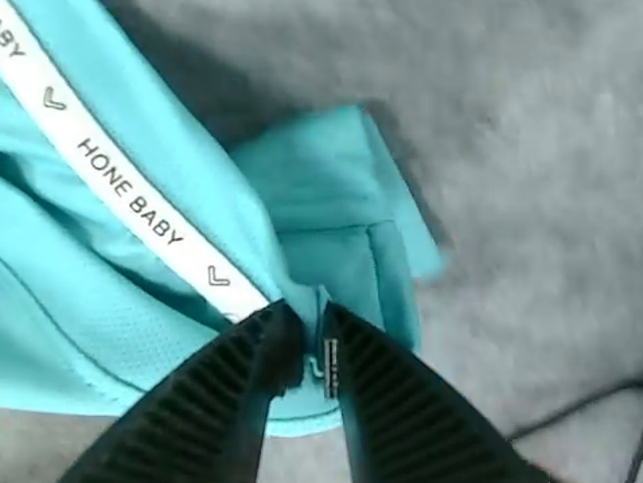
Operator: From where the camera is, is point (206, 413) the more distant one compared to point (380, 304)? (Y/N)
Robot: N
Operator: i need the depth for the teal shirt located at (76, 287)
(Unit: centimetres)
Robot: ~16.1 centimeters
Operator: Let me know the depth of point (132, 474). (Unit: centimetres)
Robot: ~8.5 centimeters
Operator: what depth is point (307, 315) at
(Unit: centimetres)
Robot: ~13.1 centimeters
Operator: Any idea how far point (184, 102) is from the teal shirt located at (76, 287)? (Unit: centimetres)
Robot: ~5.5 centimeters
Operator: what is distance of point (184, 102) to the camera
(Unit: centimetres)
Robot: ~15.2 centimeters
